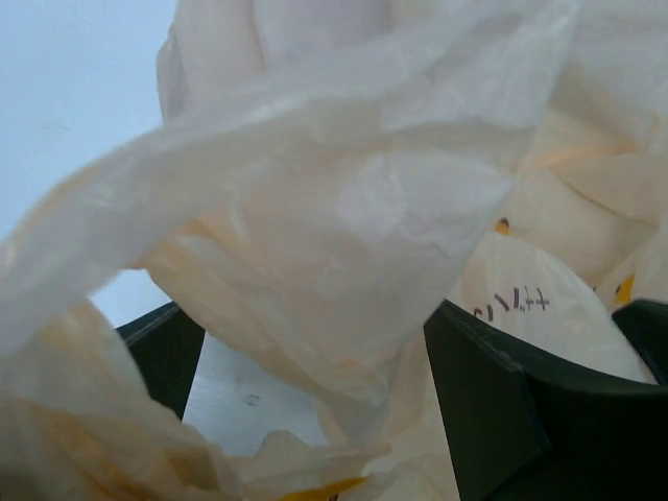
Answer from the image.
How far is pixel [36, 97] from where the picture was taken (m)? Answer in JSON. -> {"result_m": 0.219}
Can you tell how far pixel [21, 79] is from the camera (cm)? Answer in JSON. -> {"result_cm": 21.8}
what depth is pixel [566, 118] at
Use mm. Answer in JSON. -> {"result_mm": 316}
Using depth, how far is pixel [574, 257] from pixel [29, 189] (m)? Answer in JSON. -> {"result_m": 0.360}
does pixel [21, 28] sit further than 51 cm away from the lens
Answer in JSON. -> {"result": false}
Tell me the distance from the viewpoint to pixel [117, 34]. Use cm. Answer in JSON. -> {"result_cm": 23.2}
